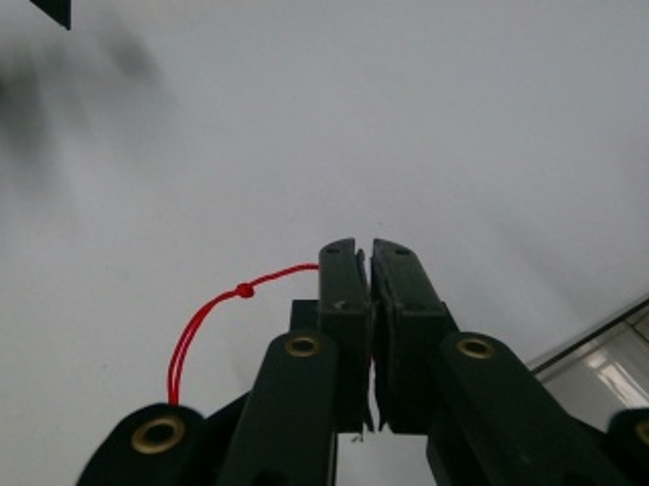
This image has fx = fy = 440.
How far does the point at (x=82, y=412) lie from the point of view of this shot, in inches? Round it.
Close to 6 inches.
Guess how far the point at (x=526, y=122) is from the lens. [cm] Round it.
Maybe 23 centimetres.
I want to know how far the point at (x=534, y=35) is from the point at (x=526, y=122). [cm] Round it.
Somewhere around 8 centimetres.
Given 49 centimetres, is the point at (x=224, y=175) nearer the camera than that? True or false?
true
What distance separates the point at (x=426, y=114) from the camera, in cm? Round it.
Estimated at 24 centimetres.
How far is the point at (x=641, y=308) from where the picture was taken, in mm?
Maybe 163 millimetres.
